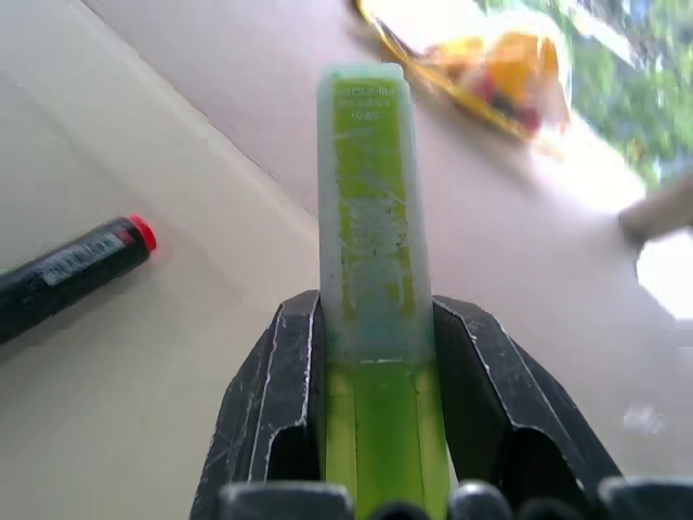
[INFO] green highlighter (x, y): <370, 261>
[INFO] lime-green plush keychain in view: no
